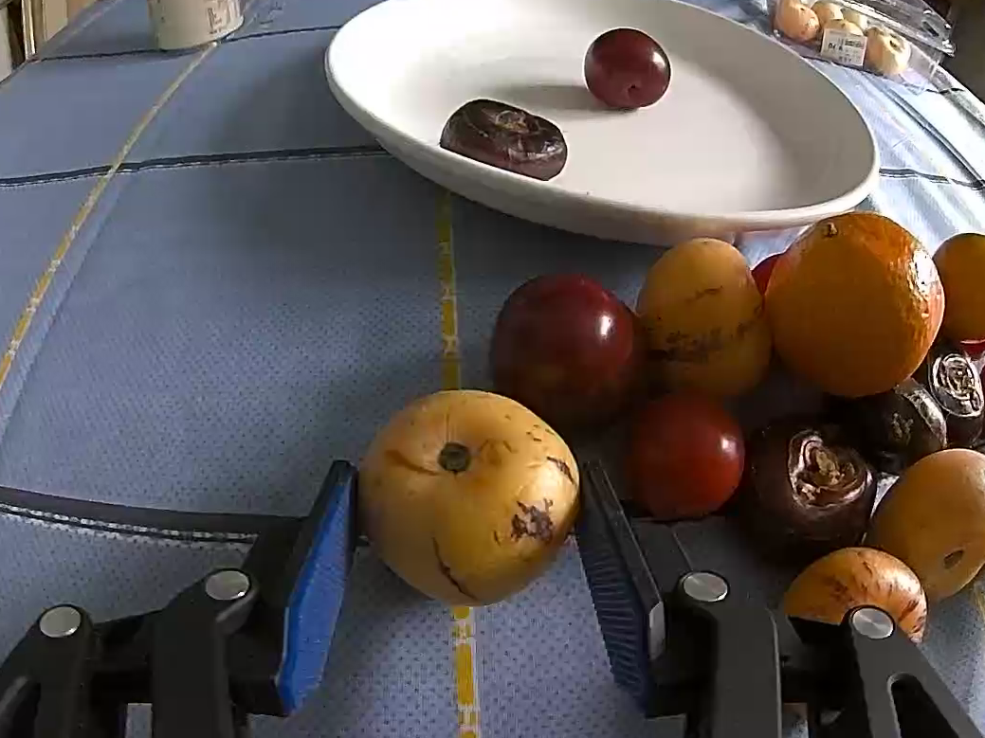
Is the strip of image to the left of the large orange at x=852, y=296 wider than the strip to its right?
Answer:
yes
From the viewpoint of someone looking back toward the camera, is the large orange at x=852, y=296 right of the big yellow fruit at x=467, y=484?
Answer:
no
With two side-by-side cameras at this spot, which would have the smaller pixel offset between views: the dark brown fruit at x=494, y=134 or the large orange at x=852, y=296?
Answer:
the dark brown fruit
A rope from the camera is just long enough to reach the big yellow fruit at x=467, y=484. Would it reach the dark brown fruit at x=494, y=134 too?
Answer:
no
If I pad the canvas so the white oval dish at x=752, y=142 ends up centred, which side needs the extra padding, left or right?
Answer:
right
